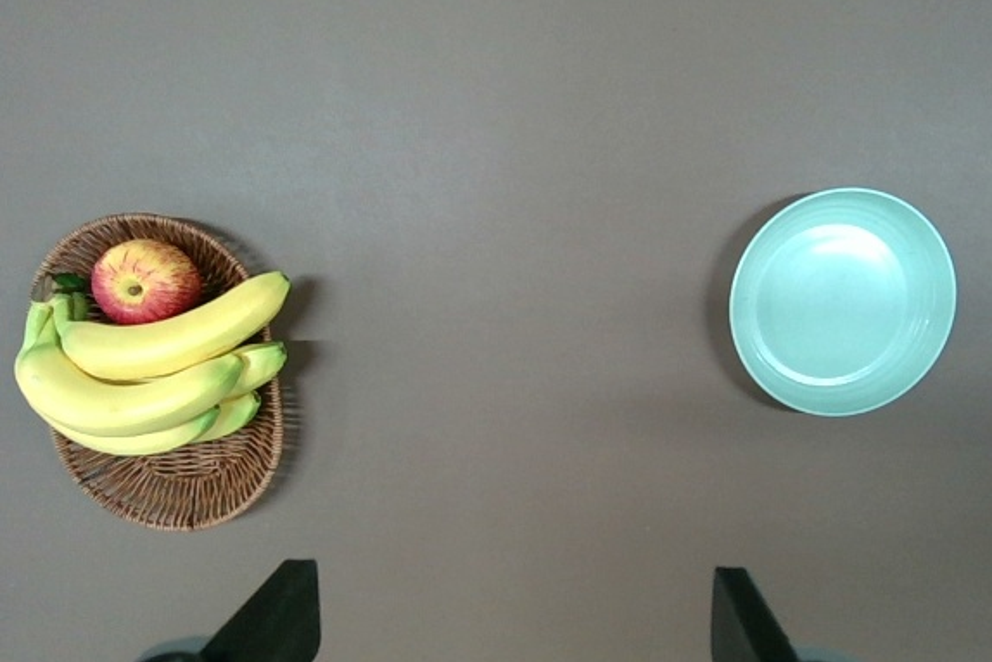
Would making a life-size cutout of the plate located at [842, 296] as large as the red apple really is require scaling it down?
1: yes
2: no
1

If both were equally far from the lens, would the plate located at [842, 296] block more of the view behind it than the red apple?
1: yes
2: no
1

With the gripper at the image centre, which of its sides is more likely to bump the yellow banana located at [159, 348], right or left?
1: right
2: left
2

